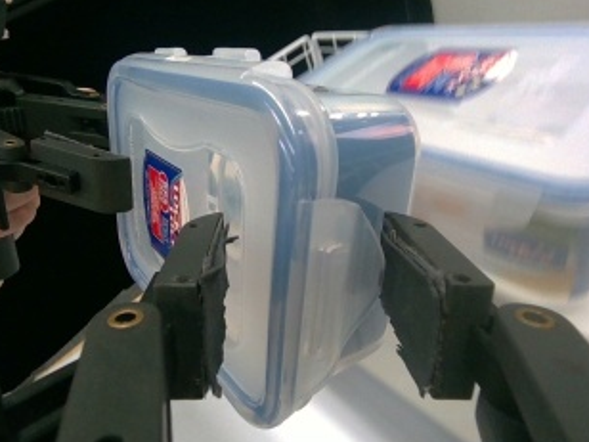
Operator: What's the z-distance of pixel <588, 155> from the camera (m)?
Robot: 0.15 meters from the camera.
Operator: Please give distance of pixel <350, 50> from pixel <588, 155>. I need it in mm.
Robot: Straight line: 174 millimeters.
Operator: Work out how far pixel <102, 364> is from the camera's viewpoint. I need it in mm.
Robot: Maybe 52 millimeters.
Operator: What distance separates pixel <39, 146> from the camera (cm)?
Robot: About 15 centimeters from the camera.
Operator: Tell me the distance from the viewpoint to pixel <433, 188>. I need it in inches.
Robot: Around 7 inches.
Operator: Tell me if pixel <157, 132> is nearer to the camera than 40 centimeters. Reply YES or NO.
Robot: YES.
